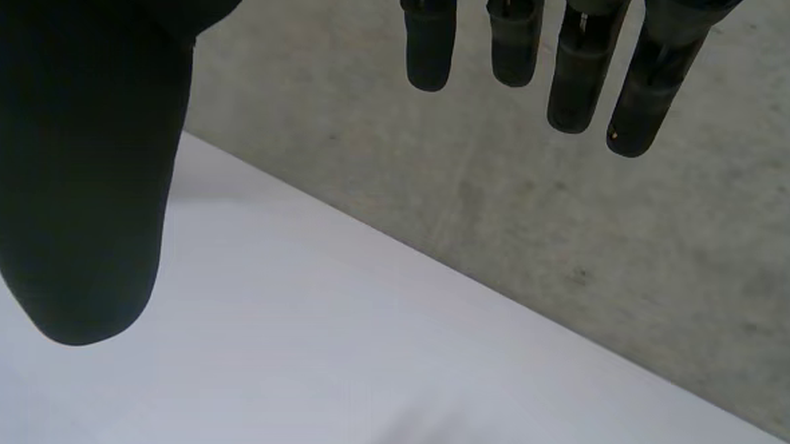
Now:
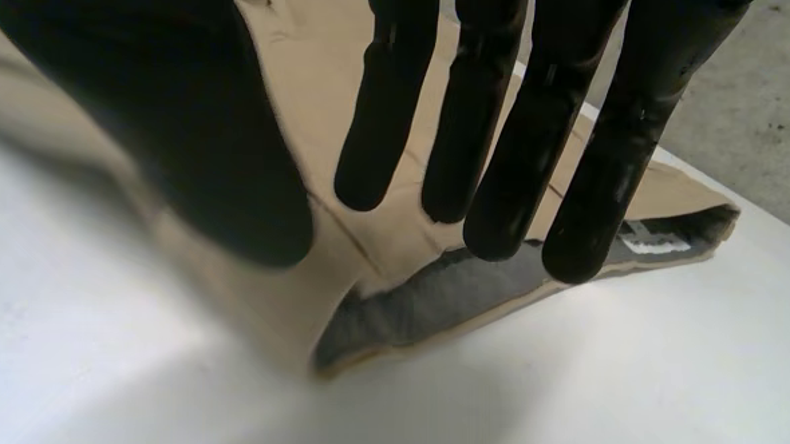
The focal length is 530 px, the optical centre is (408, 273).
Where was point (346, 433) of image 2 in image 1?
out of view
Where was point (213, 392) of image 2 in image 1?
out of view
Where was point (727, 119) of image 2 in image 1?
[544, 268]
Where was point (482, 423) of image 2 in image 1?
out of view
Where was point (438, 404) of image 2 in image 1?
out of view
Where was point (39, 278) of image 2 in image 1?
out of view
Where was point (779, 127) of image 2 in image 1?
[582, 273]
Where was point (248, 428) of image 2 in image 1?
out of view
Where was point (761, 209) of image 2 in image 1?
[583, 338]
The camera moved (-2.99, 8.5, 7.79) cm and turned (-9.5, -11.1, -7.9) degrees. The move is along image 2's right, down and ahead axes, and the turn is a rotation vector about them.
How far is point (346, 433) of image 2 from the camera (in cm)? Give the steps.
Same point in image 1: out of view, so can't triangulate
Estimated depth: about 14.5 cm
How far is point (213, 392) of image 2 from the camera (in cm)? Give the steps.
Same point in image 1: out of view, so can't triangulate
Estimated depth: about 13.9 cm
